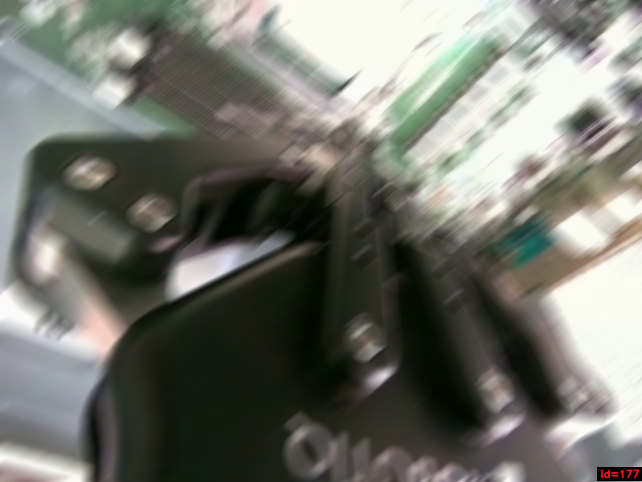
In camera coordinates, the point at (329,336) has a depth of 6.8 centimetres.
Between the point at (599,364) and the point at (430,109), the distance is 13.2 centimetres.
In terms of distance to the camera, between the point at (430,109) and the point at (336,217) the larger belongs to the point at (430,109).
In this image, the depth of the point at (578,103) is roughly 17.5 centimetres.
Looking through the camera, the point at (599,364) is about 16.8 centimetres away.
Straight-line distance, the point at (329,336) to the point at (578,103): 17.5 centimetres.
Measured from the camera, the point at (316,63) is 16.3 centimetres away.
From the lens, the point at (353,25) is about 15.3 centimetres away.
